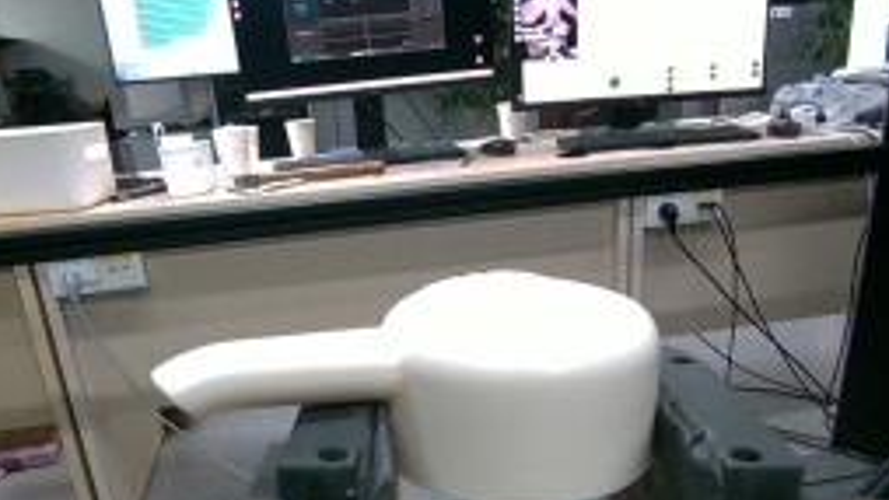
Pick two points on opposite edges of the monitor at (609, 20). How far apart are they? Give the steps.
Physical size ≈ 60.1 cm
Edges: (512, 25), (767, 13)
Size in pixels = sqrt((767 - 512)^2 + (25 - 13)^2) = 255 px
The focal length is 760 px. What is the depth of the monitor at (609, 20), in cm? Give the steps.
Depth = focal length * physical size / size in pixels = 760 * 60.1 / 255 = 179.1 cm
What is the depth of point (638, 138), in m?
1.690
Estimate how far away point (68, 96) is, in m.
4.979
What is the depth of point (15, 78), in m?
4.886
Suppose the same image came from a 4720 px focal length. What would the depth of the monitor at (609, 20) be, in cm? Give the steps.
Depth = focal length * physical size / size in pixels = 4720 * 60.1 / 255 = 1112.4 cm
